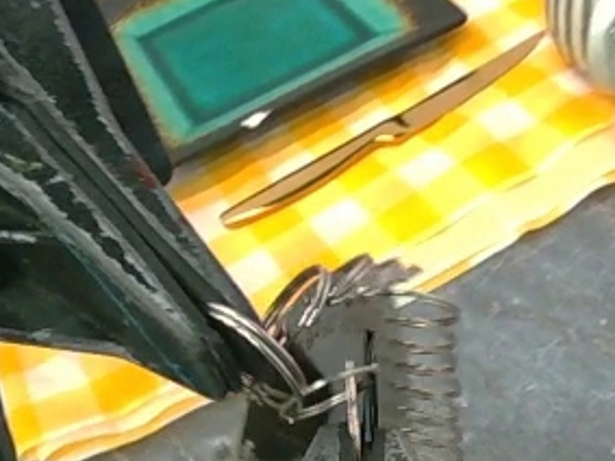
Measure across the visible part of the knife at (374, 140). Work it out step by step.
Physical size ~ 19.7 cm
Edges: (225, 225), (529, 53)
Apparent size = sqrt((529 - 225)**2 + (225 - 53)**2) = 349 px
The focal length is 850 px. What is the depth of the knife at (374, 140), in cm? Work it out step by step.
Depth = focal length * physical size / apparent size = 850 * 19.7 / 349 = 48.0 cm
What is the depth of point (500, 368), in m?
0.36
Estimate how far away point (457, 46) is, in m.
0.50
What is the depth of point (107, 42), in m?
0.18
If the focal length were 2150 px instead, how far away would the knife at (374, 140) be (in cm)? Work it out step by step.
Depth = focal length * physical size / apparent size = 2150 * 19.7 / 349 = 121.4 cm
